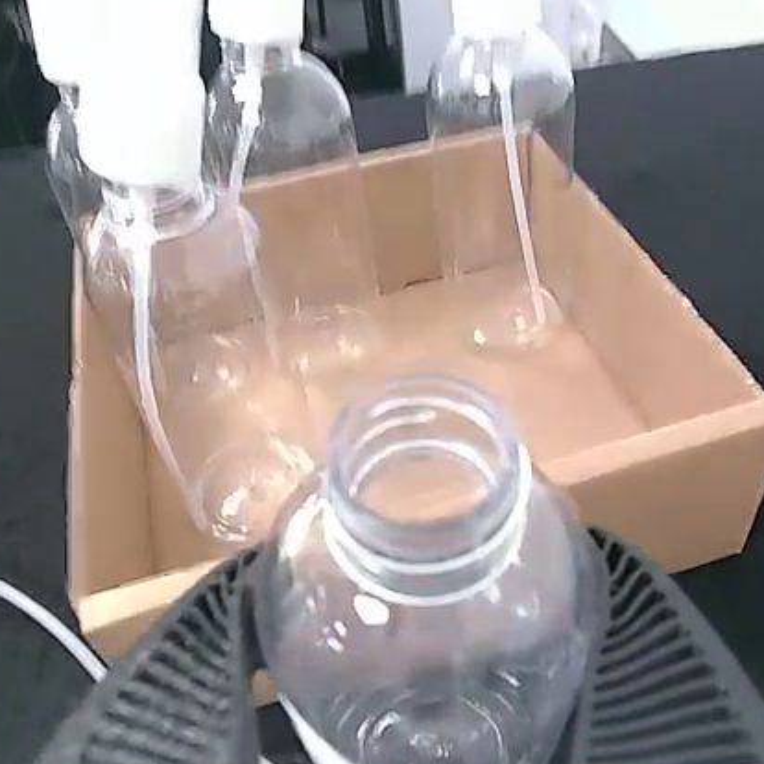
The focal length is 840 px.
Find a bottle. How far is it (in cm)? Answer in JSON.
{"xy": [501, 83], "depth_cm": 21.8}
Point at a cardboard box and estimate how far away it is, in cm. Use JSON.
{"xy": [639, 412], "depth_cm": 23.7}
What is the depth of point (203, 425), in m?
0.25
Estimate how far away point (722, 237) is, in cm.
30.2
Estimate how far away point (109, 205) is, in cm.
17.1
